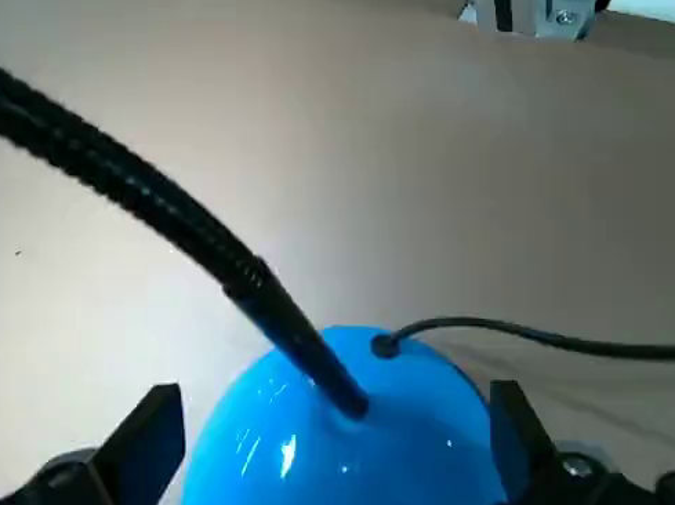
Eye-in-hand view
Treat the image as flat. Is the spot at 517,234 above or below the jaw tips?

above

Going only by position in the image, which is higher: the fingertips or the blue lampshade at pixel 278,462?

the fingertips

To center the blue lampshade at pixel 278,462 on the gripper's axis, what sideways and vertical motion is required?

2.8 centimetres to the left, 5.6 centimetres down

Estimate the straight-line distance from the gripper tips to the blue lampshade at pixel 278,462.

7.9 centimetres

